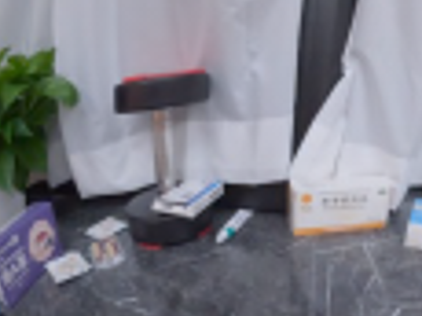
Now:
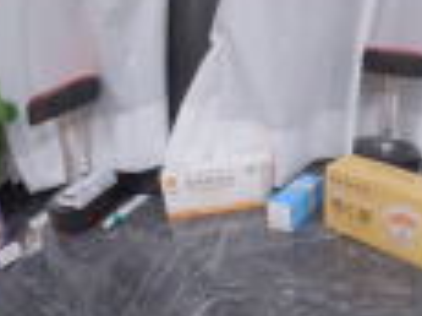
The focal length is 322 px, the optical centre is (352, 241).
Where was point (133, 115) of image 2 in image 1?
[253, 124]
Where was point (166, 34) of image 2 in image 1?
[298, 46]
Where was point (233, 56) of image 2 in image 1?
[367, 83]
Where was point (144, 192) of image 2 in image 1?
[246, 208]
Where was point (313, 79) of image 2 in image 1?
out of view
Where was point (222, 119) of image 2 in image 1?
[348, 142]
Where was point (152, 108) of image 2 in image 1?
[279, 119]
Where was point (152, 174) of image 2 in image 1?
[263, 189]
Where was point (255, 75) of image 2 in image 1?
[388, 105]
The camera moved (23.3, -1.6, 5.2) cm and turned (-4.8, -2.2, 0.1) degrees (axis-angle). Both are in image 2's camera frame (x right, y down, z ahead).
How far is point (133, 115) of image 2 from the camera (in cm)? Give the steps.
In image 1: (253, 124)
Lens distortion: too large to triangulate
Depth by eye ≈ 42.3 cm
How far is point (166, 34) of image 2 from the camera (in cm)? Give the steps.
In image 1: (298, 46)
Lens distortion: too large to triangulate
Depth by eye ≈ 37.5 cm
